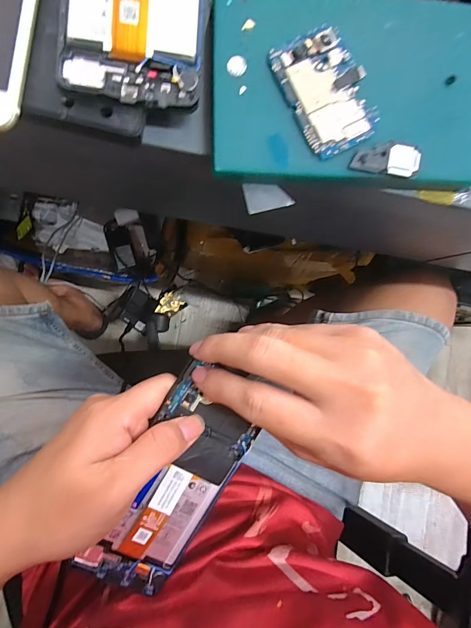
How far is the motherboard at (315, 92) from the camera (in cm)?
18.8
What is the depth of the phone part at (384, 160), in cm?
19.3
